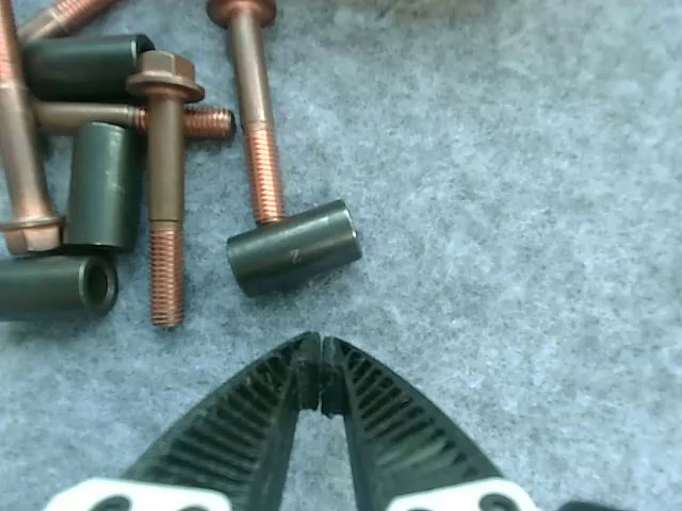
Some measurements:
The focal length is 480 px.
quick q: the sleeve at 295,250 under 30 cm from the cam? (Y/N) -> Y.
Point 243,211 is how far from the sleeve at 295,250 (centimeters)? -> Approximately 2.8 cm.
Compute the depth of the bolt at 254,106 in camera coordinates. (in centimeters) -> Approximately 14.2 cm.
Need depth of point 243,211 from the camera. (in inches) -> Approximately 5.8 in.
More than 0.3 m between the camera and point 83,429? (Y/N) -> N.
